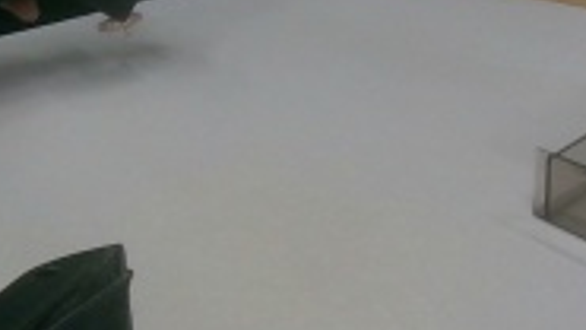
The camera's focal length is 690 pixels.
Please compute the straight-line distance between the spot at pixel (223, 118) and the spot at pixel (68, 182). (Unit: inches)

roughly 3.5 inches

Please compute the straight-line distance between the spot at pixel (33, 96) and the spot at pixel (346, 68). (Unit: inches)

roughly 7.7 inches

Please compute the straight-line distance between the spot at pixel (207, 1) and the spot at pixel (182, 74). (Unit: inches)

roughly 6.9 inches

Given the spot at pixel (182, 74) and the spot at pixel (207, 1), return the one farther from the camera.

the spot at pixel (207, 1)

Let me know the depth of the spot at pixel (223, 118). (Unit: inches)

roughly 15.3 inches

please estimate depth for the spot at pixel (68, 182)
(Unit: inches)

roughly 13.6 inches

